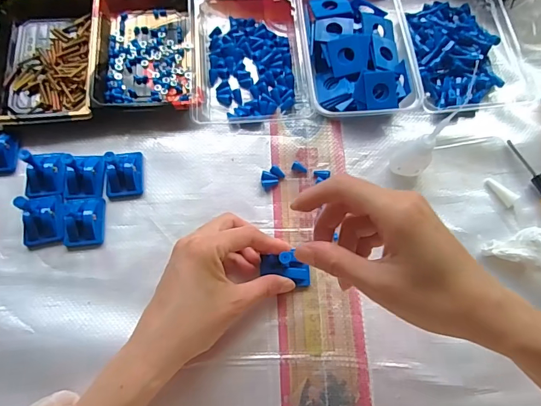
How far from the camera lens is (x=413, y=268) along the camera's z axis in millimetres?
243

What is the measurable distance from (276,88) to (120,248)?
224 mm

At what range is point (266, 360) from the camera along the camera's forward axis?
0.353 metres

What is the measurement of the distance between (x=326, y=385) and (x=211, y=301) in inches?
4.80

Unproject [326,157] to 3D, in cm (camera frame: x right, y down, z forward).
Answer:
(5.8, -4.7, 42.1)

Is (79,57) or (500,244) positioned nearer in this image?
(500,244)

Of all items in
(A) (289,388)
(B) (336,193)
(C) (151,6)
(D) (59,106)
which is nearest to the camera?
(B) (336,193)

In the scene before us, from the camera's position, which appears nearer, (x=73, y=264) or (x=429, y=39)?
(x=73, y=264)

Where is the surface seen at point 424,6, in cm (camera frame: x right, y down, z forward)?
(18.2, -23.2, 48.1)

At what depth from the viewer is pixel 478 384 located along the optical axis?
1.125ft

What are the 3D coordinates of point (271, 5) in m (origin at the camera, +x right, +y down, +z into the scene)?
(0.002, -0.234, 0.491)

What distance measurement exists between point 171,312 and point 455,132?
1.102ft

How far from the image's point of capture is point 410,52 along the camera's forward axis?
0.425 m

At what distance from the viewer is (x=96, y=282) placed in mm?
383

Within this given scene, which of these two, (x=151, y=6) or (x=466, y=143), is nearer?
(x=466, y=143)

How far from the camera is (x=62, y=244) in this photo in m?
0.395

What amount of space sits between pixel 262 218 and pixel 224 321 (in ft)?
0.366

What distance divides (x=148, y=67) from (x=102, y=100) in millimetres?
63

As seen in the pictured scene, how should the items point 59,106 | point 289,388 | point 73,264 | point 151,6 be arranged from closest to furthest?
1. point 289,388
2. point 73,264
3. point 59,106
4. point 151,6

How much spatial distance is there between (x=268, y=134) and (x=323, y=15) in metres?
0.147

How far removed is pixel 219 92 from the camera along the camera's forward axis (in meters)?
0.447

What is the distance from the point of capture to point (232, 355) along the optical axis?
354 mm

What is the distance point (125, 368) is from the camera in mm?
294
